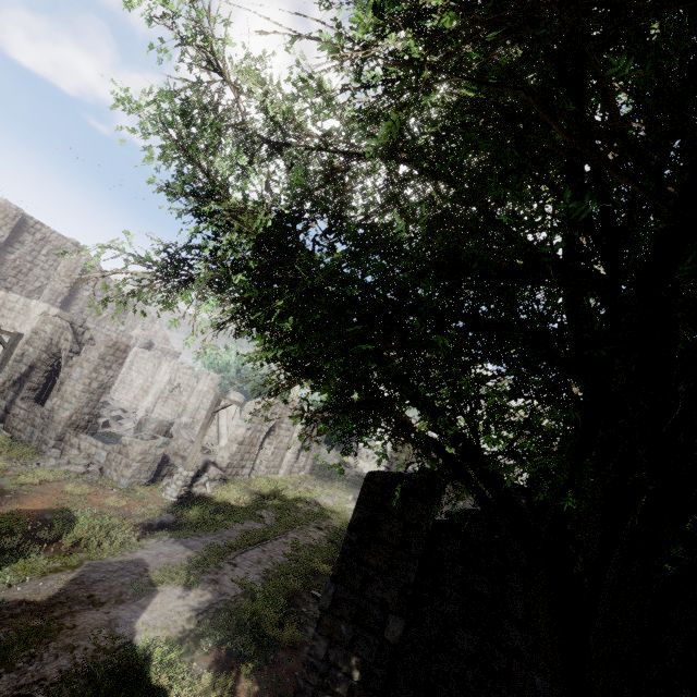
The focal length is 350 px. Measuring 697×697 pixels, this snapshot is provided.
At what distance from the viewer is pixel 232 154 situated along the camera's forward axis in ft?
13.6

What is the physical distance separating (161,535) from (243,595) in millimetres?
3759

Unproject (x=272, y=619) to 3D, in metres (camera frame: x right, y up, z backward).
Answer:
(-1.92, -6.86, -8.83)

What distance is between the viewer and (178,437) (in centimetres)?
2092

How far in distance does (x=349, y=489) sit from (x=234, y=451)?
13.2 meters

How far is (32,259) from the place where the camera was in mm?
25984

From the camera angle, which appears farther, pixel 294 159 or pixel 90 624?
pixel 90 624

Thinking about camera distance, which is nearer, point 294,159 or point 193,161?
point 193,161

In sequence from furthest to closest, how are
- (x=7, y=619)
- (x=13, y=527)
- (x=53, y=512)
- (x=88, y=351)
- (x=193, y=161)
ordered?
1. (x=88, y=351)
2. (x=53, y=512)
3. (x=13, y=527)
4. (x=7, y=619)
5. (x=193, y=161)

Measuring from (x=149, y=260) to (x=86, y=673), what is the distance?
6872mm

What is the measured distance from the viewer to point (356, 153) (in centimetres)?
542

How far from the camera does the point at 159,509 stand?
13383 mm

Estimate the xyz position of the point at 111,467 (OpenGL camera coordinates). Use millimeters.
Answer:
(-9845, -4956, -14484)

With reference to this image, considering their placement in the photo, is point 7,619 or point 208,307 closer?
point 208,307

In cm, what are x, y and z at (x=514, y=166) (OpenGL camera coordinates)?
(96, 105, -201)

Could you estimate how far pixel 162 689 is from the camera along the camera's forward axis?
6.05 meters

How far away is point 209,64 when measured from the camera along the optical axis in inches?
181

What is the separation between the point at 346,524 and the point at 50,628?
15.4 m

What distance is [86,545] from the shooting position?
9211 mm

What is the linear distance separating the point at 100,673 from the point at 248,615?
3532 mm

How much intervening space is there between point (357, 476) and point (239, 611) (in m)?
38.5

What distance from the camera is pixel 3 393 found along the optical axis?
17.9 metres

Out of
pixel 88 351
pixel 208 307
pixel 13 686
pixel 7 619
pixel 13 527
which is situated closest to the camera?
pixel 208 307
